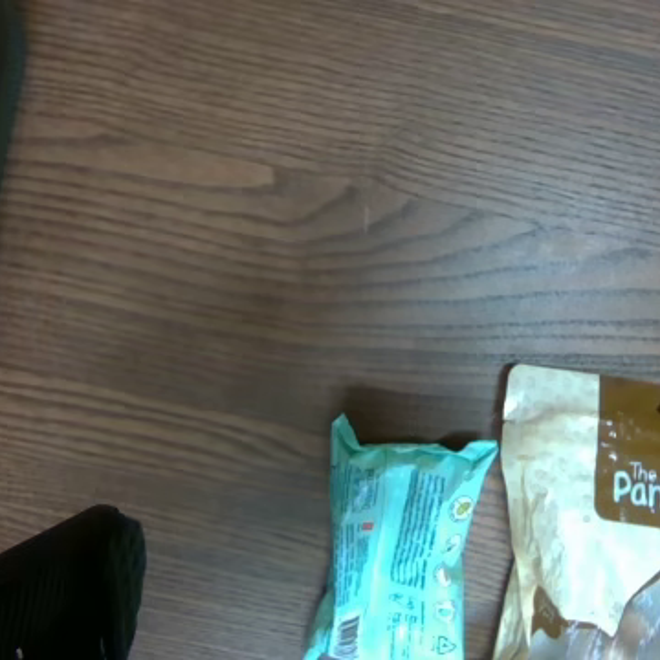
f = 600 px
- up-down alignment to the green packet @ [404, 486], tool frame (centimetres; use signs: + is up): -10.8
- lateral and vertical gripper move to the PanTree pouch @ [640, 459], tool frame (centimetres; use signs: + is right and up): [10.3, -10.2]
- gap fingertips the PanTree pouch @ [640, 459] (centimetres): 20.9
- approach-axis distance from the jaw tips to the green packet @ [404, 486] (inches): 5.5
